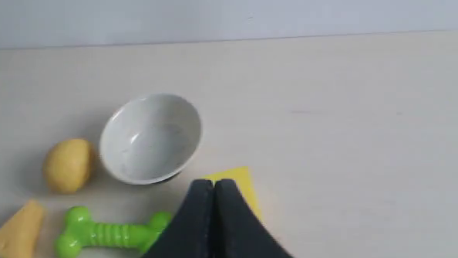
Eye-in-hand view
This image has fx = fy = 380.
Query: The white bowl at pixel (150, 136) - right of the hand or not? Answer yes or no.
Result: no
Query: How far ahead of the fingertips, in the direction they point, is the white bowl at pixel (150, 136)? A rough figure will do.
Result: About 37 centimetres, forward only.
